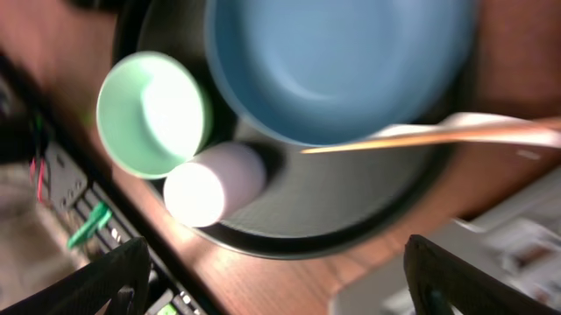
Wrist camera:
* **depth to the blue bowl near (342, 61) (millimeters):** 269
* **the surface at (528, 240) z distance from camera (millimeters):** 199
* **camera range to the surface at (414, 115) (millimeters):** 258
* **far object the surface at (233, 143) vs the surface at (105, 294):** surface at (233, 143)
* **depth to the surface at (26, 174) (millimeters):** 349
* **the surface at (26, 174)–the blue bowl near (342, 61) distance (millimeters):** 397
